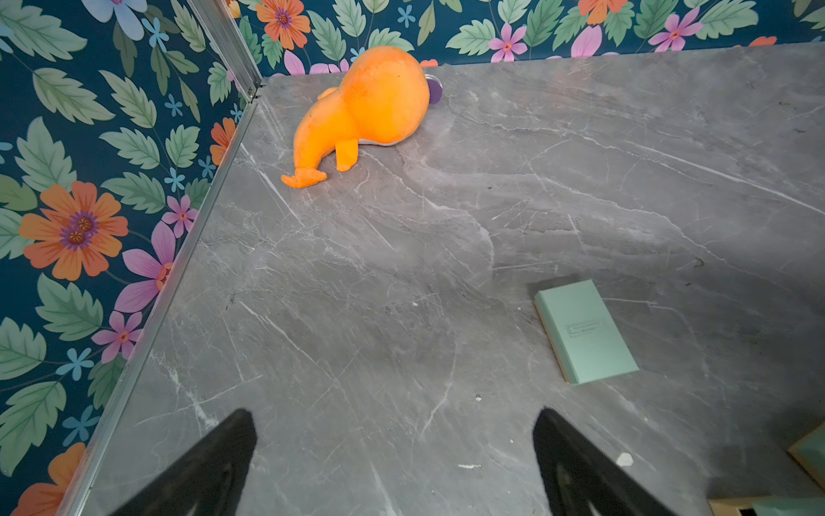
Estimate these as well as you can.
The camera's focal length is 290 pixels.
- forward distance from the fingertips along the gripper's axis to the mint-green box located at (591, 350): 13.2 cm
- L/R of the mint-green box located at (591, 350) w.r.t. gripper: Right
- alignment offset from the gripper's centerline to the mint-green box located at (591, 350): Right: 17.0 cm, then down: 9.5 cm
